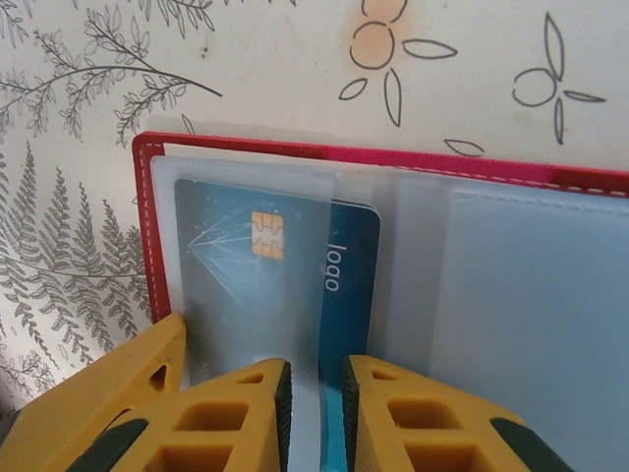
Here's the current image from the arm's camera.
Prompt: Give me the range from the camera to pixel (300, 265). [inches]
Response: 3.5

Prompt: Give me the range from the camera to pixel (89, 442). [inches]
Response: 3.4

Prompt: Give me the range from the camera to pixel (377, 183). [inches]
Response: 3.2

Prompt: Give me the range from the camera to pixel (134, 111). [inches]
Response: 4.5

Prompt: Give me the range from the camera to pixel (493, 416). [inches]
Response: 2.5

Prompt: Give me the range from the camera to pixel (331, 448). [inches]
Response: 4.0

